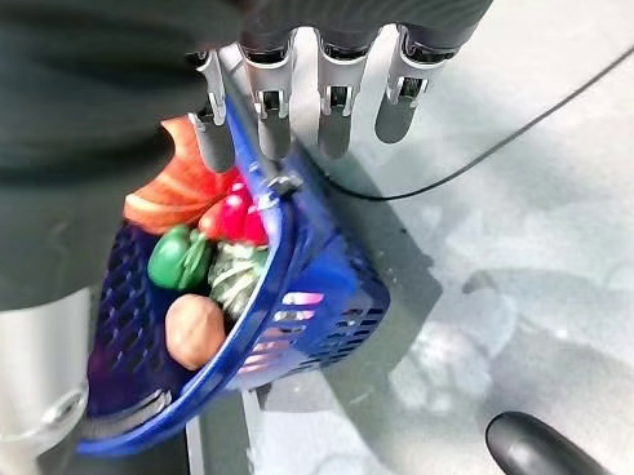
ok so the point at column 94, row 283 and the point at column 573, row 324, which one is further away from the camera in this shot the point at column 573, row 324
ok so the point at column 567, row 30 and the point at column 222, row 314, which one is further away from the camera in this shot the point at column 567, row 30
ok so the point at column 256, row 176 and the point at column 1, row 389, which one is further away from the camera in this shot the point at column 256, row 176
